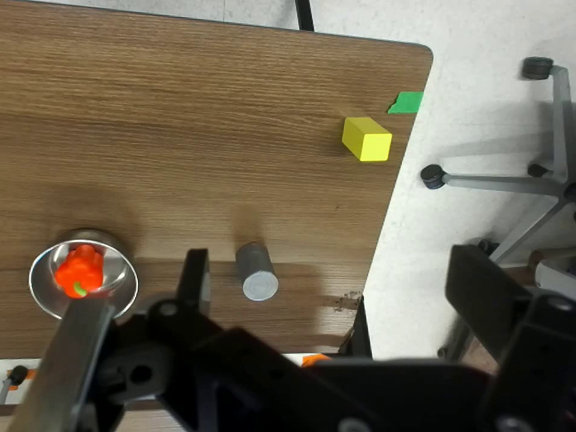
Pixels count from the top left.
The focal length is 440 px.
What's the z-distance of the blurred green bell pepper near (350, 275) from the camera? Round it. Blurred green bell pepper not visible.
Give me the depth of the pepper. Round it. 18 inches.
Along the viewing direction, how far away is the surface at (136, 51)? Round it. 17 inches.
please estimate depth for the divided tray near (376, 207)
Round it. No divided tray in view.
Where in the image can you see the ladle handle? Not in frame.
